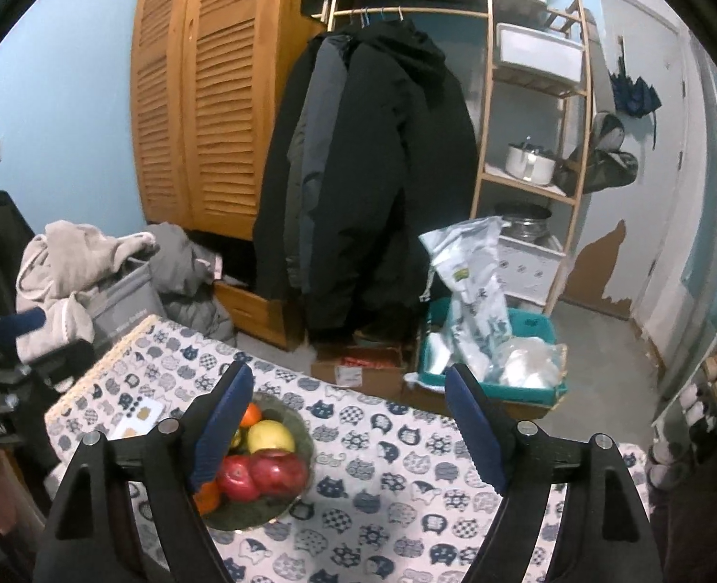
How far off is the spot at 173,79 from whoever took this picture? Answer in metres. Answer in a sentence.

Measured from the camera, the spot at 173,79 is 0.632 metres away.

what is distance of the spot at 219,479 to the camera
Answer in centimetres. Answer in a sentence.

The depth of the spot at 219,479 is 30.1 centimetres.

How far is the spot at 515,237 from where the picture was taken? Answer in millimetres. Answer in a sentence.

Seen from the camera, the spot at 515,237 lies at a depth of 776 millimetres.

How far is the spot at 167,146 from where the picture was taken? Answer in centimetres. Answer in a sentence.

In this image, the depth of the spot at 167,146 is roughly 78.6 centimetres.

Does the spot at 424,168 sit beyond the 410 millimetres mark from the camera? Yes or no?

yes

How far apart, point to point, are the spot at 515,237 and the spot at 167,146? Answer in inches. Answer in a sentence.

The direct distance between the spot at 515,237 and the spot at 167,146 works out to 46.7 inches.

